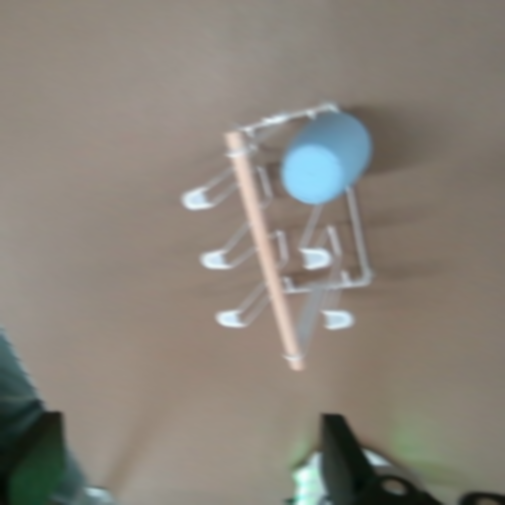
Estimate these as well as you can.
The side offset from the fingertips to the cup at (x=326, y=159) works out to 0.100 metres to the right.
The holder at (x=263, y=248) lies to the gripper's right.
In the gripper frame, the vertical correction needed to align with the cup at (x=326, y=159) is 0.141 metres up.
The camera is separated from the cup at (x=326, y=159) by 0.365 metres.
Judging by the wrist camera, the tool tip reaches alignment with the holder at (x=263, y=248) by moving up.
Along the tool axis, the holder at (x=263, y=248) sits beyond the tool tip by 0.252 metres.
